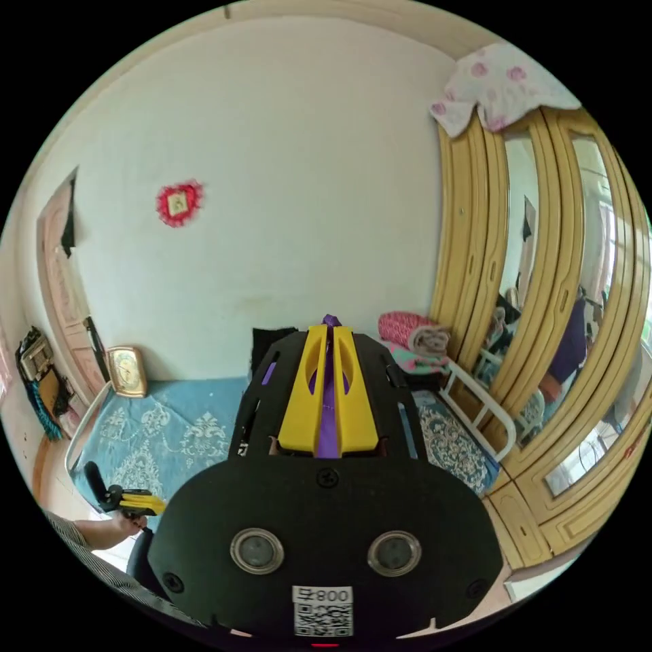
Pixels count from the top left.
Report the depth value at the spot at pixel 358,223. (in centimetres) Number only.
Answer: 111.7
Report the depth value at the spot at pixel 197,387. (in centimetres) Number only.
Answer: 130.0
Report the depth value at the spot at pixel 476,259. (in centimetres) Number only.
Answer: 98.6
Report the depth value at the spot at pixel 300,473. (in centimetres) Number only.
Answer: 4.6
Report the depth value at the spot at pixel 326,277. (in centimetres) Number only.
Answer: 124.6
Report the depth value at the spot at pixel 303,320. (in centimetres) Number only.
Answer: 135.2
